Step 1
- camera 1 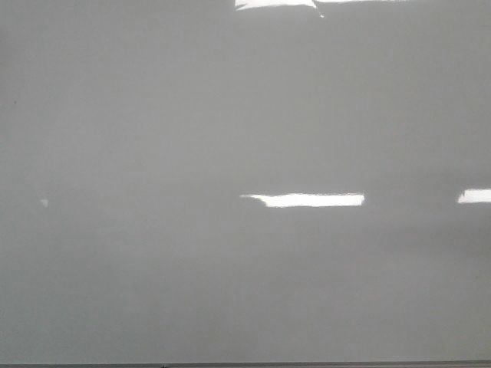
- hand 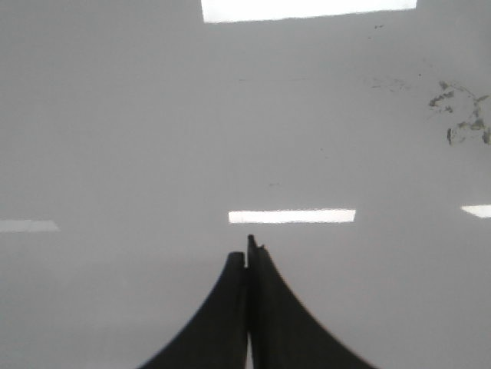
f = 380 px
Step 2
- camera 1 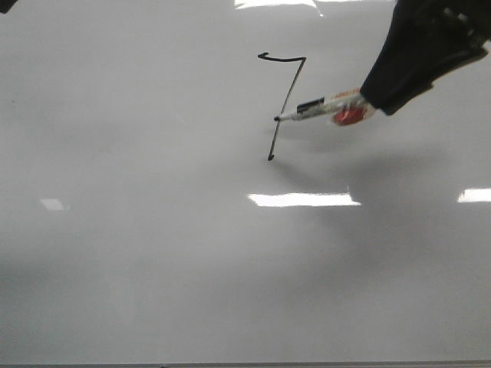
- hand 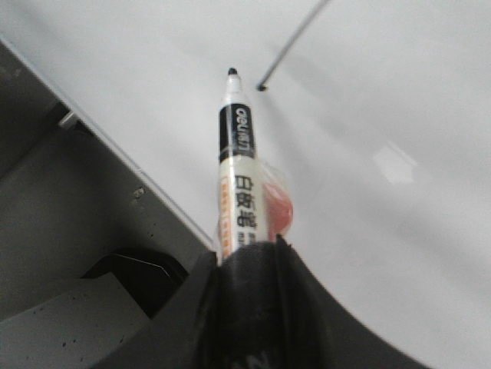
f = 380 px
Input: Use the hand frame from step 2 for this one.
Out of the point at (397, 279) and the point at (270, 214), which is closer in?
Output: point at (270, 214)
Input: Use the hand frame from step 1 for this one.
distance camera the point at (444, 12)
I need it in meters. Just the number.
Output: 0.344
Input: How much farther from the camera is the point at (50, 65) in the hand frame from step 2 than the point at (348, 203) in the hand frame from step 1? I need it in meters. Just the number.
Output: 0.102
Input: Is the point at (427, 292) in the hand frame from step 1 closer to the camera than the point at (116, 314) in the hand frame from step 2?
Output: Yes
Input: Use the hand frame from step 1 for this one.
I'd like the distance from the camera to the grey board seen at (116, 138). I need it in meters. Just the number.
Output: 0.346
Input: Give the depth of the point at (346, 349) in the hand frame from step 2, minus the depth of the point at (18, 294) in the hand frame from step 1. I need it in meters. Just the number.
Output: -0.264
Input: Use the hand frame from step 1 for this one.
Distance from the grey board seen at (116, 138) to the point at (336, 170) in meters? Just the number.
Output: 0.200
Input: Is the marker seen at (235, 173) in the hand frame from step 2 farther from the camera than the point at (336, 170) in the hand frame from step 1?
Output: No
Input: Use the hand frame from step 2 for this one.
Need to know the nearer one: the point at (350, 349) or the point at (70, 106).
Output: point at (350, 349)
